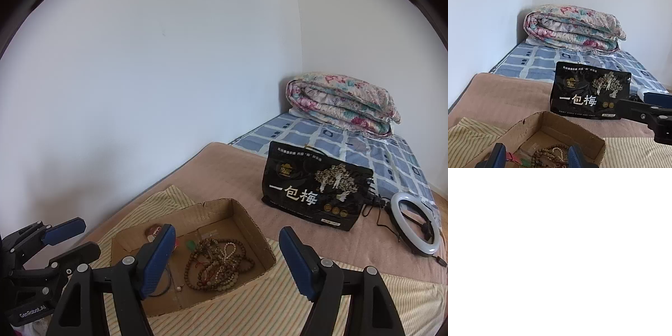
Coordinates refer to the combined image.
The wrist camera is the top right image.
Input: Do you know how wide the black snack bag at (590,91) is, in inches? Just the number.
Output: 6.0
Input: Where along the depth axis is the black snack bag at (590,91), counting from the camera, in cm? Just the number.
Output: 46.0
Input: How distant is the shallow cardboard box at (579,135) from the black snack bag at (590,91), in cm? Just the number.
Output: 16.1
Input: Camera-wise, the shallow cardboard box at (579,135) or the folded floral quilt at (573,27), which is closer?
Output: shallow cardboard box
